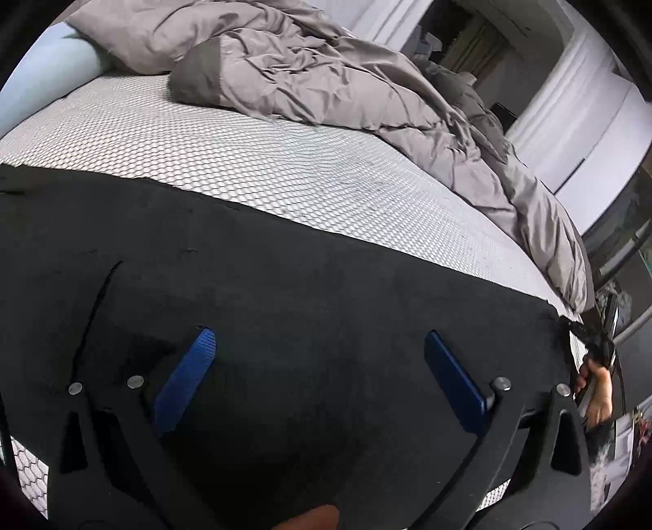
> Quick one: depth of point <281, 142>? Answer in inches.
14.9 inches
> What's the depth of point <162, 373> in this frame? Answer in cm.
7.3 centimeters
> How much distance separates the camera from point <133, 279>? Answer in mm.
147 millimeters
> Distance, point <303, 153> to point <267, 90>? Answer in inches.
7.2 inches
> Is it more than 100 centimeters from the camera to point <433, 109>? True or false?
False
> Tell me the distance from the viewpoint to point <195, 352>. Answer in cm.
10.0 centimeters
